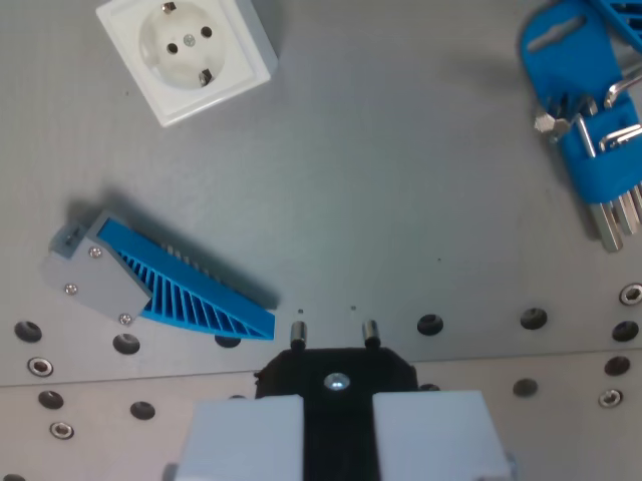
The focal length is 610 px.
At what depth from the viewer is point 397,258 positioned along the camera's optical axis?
1.303ft

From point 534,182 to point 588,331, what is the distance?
12.5 cm

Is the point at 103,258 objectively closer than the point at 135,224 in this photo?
Yes

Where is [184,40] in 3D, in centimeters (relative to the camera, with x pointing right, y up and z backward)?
(-6.8, 10.4, -30.0)

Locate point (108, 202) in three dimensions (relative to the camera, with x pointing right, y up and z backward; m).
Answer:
(-0.131, 0.031, -0.375)

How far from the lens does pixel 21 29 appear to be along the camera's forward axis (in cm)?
33.0

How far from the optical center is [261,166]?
36.6 cm

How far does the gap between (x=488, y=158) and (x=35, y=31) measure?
26.4 cm

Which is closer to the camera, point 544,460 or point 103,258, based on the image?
point 103,258

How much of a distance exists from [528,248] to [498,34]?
0.14 m

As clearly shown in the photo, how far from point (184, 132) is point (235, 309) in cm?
11.2

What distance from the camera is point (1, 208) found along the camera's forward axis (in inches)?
14.82

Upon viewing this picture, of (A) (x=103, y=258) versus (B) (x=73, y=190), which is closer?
(A) (x=103, y=258)

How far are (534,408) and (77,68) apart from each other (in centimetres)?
38.7

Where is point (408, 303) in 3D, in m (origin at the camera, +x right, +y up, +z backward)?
(0.059, -0.034, -0.414)

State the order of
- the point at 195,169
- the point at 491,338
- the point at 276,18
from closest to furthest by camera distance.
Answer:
the point at 276,18, the point at 195,169, the point at 491,338

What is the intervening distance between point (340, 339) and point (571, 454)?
0.718 ft

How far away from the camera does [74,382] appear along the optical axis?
43.9cm

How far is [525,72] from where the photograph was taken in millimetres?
346

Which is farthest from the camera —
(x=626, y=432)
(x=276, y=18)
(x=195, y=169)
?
(x=626, y=432)

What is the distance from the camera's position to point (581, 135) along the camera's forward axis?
0.34 meters

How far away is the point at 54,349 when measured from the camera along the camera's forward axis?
425mm

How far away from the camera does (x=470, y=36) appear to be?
33.6 cm
